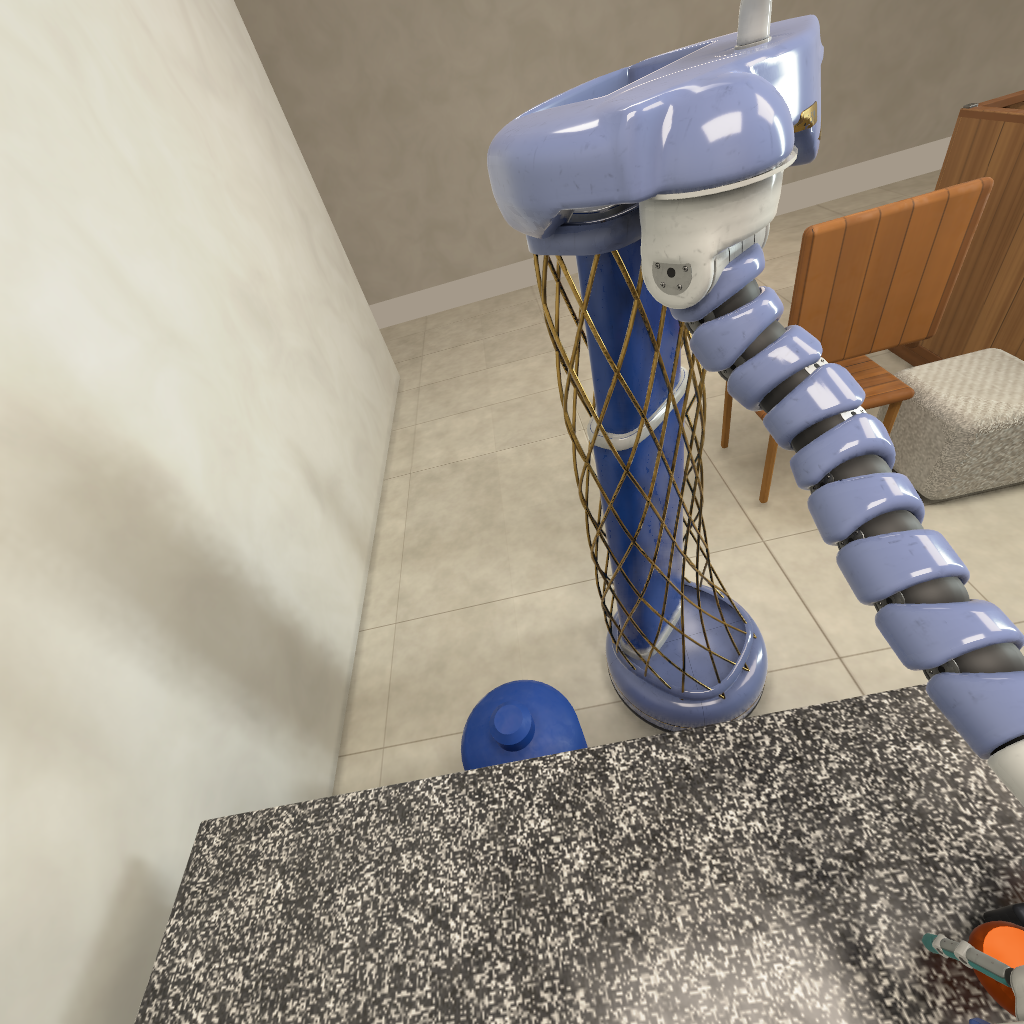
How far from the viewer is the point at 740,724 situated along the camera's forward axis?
92.6 cm

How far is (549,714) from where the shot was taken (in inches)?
54.15

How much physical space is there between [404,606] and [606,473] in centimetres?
161.7

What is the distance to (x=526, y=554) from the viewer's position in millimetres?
2508

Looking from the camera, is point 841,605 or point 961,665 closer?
point 961,665

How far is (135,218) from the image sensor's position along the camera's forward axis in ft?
5.13

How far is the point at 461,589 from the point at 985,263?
2.94 meters

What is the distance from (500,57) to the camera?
180.94 inches

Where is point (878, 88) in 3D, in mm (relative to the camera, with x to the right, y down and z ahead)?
(3841, -4438, 5024)

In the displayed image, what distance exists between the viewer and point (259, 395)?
2034mm

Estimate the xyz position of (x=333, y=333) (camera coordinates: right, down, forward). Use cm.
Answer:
(-112.6, -112.6, 302.5)

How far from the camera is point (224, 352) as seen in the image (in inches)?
73.40

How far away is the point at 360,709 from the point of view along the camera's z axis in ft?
6.90

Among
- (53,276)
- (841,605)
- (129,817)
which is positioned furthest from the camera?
(841,605)

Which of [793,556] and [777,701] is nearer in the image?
[777,701]

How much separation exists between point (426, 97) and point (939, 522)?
18.435ft

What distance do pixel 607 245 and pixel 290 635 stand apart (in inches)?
68.61

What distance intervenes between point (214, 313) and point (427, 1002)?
2.15 m

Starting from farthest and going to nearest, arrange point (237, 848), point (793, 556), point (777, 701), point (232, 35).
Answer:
point (232, 35) → point (793, 556) → point (777, 701) → point (237, 848)

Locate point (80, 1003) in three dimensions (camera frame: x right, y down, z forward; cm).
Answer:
(-83.3, 94.9, 92.5)

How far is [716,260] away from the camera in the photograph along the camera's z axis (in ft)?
1.94

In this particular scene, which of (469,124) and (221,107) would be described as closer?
(221,107)

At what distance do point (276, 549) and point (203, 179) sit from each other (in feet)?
5.19
